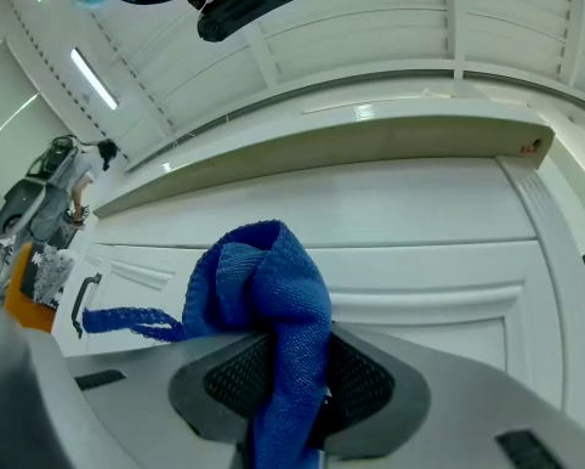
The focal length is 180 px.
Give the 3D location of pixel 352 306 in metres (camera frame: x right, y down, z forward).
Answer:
(0.036, 0.044, 0.104)

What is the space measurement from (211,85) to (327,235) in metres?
2.77

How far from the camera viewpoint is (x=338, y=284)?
11.3 cm

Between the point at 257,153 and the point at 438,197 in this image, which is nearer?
the point at 438,197

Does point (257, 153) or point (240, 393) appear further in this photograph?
point (257, 153)

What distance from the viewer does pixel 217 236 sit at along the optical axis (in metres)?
0.18

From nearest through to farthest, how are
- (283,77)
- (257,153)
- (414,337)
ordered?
(414,337), (257,153), (283,77)

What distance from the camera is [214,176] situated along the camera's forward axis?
227 mm

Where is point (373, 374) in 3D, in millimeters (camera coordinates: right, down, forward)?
(30, 54, 57)

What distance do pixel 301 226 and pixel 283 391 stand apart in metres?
0.12

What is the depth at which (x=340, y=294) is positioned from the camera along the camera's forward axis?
0.360ft

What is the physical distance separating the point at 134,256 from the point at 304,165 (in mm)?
276

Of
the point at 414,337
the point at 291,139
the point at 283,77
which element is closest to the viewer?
the point at 414,337

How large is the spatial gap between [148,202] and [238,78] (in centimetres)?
232.2

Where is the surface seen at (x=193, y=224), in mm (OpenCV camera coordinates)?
(-120, -12, 210)

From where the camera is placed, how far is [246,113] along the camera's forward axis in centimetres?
208.1

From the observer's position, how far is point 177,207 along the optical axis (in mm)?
250

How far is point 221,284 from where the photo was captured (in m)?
0.09

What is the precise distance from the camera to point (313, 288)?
96 millimetres

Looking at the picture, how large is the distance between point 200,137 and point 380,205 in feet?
9.22

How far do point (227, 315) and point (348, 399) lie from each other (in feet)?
0.24

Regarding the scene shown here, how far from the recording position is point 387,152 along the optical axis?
15.4 cm

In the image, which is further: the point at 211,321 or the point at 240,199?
the point at 240,199
